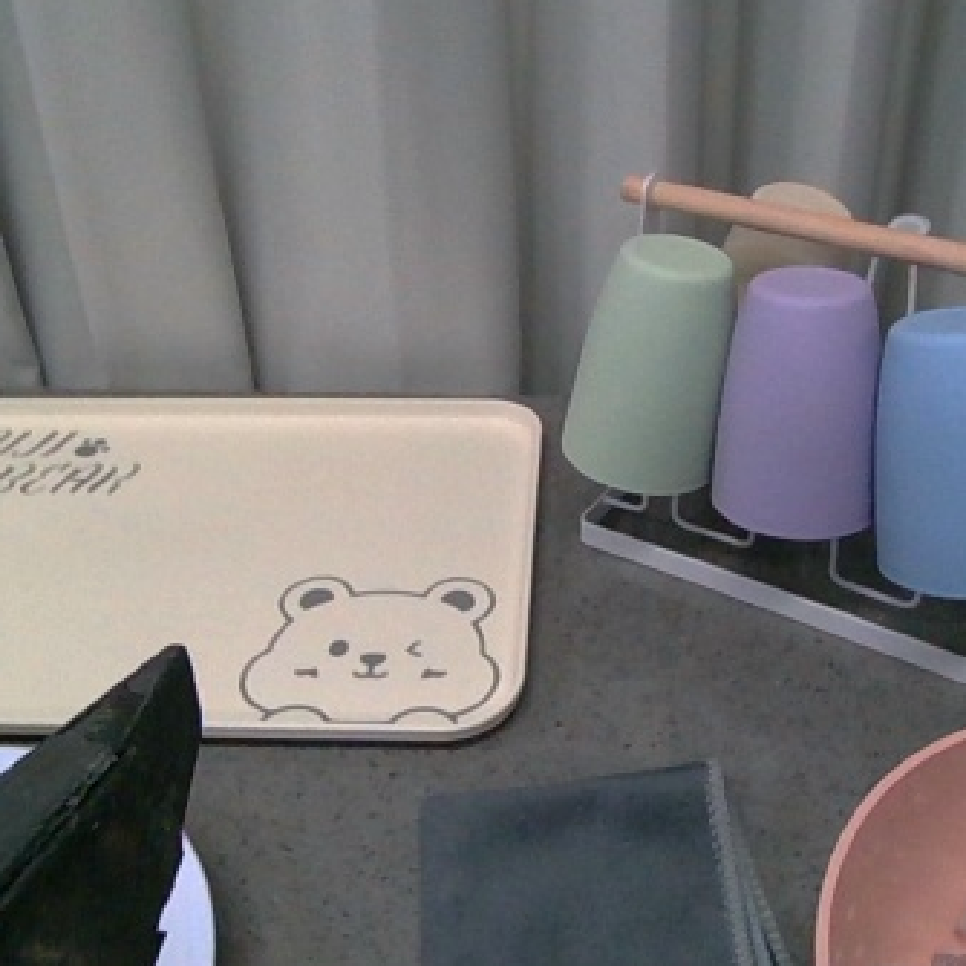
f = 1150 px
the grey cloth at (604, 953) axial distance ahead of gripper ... 17 centimeters
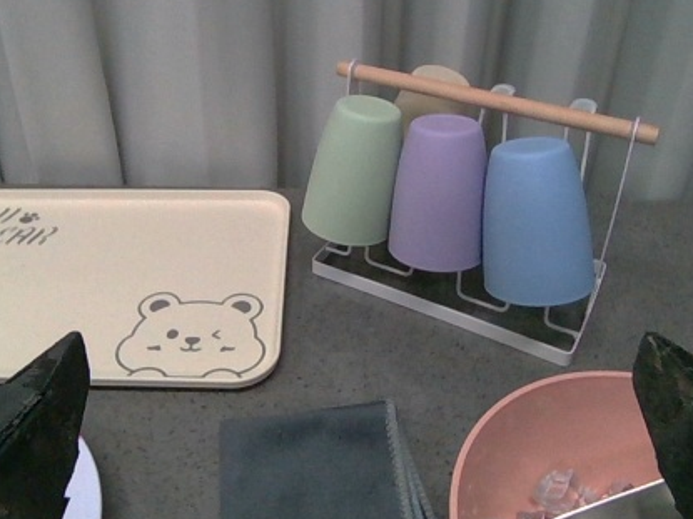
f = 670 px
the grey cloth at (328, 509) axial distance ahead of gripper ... 17 centimeters
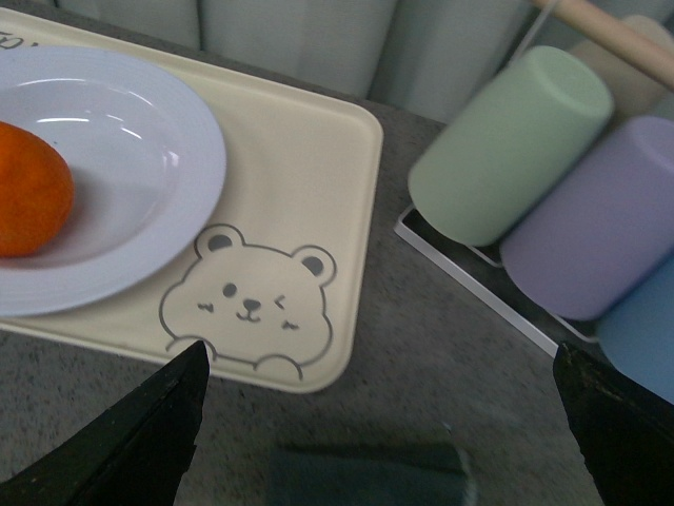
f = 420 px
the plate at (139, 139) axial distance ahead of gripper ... 27 centimeters
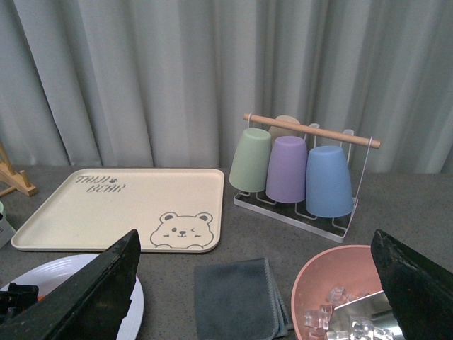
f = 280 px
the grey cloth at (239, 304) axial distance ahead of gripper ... 17 centimeters
